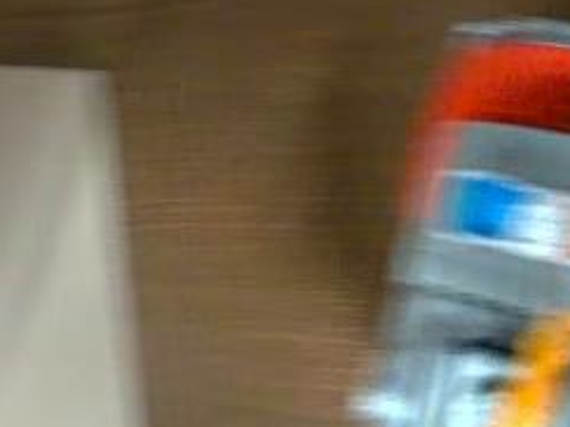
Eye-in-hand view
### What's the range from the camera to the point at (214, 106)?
8.6 in

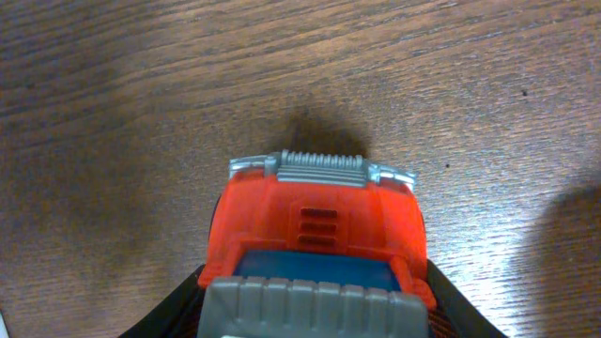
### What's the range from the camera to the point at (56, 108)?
4.8 in

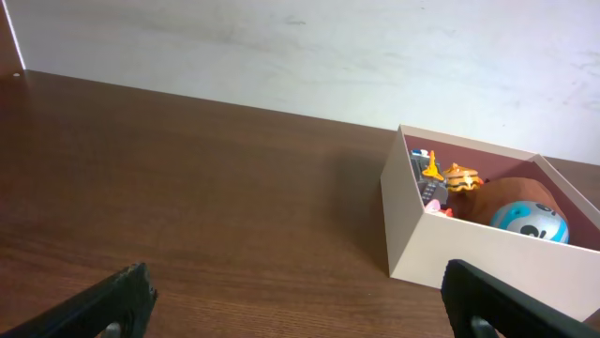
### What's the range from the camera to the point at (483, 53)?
21.5 in

